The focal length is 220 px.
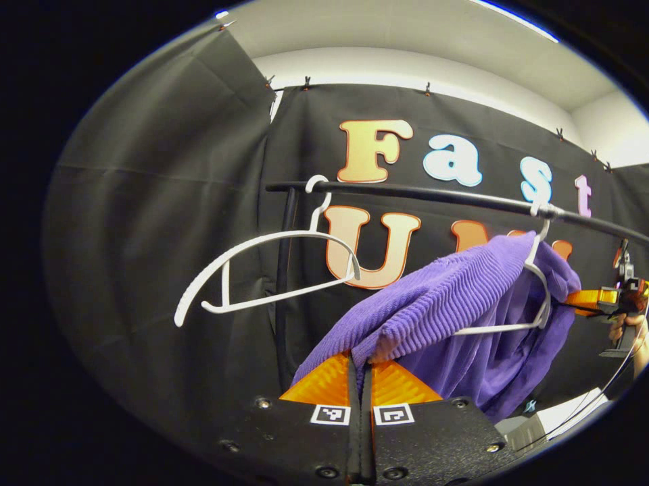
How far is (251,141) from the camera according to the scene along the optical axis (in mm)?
696

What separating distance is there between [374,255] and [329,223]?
191 mm

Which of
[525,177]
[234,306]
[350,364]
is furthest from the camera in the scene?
[525,177]

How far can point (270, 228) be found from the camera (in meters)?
0.778

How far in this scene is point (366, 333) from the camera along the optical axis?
0.115 m

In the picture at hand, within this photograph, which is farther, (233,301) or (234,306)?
(233,301)

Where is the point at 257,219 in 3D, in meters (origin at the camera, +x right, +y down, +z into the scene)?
(-0.256, -0.101, 0.784)

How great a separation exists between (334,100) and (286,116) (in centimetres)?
21.1

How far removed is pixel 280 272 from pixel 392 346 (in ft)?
0.807

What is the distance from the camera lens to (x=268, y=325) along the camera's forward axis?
814 millimetres

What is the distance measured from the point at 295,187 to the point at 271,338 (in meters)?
0.771

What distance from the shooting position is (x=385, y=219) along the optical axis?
66.5 cm

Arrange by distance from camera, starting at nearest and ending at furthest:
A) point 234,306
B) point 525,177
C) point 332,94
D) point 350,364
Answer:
1. point 350,364
2. point 234,306
3. point 525,177
4. point 332,94

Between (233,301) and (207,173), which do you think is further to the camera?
(233,301)

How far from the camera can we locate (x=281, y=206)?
76.8 centimetres

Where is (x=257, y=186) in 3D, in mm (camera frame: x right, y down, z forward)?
(-262, -239, 769)

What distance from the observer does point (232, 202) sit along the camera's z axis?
65.6 centimetres

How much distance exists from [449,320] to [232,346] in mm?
786

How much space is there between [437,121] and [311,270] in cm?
82.3

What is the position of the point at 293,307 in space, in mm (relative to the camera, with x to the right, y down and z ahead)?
(-138, 300, 854)

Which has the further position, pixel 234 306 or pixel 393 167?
pixel 393 167

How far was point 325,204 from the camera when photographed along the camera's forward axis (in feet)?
1.044

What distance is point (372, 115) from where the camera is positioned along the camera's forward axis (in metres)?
0.677
